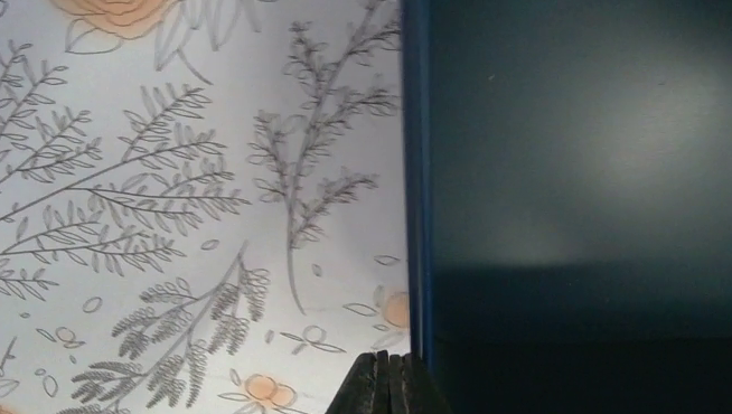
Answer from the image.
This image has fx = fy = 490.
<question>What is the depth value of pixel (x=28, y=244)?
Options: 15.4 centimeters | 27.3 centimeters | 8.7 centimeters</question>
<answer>15.4 centimeters</answer>
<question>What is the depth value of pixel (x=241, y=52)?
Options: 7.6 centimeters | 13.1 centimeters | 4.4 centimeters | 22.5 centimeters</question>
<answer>13.1 centimeters</answer>
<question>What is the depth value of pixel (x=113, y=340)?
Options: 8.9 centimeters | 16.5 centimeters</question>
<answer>16.5 centimeters</answer>
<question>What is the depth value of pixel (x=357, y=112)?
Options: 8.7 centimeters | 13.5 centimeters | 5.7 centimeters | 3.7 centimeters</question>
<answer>13.5 centimeters</answer>
